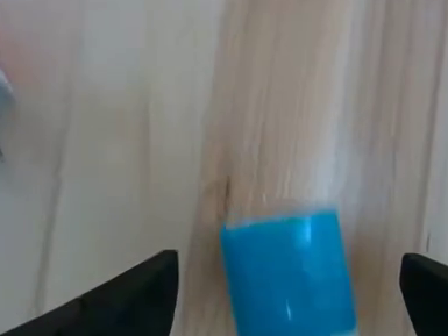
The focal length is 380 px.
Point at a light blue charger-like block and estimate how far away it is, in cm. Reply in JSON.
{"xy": [289, 287], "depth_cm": 9.6}
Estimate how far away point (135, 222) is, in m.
0.125
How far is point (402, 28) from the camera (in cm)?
12.9
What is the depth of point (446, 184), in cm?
13.1
